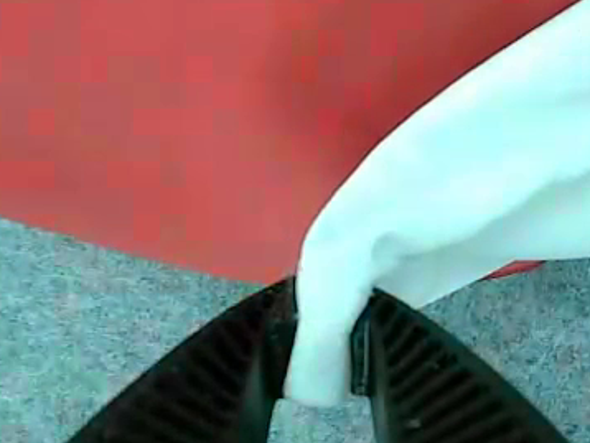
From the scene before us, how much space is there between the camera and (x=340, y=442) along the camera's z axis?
26.3 centimetres

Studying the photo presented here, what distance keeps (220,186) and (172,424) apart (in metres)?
0.12

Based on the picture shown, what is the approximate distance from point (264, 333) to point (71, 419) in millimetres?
176

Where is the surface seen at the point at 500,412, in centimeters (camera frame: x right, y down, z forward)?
(2.6, 2.5, 9.6)

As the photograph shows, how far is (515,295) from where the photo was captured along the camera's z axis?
0.23 metres

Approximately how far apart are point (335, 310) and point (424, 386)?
28mm

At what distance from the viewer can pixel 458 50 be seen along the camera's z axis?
190 millimetres

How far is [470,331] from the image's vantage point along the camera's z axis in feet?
0.77

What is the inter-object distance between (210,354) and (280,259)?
0.11m

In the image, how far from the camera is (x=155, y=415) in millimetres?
99

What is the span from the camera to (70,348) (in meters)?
0.26

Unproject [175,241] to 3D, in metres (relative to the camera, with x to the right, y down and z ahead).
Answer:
(-0.036, 0.006, 0.228)

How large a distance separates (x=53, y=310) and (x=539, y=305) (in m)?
0.16

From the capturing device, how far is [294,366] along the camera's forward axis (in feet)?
0.42

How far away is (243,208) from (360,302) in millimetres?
94

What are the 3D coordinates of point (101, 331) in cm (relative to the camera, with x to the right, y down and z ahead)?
(-6.4, 3.6, 25.6)

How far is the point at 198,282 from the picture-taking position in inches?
9.57

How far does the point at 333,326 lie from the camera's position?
0.13m
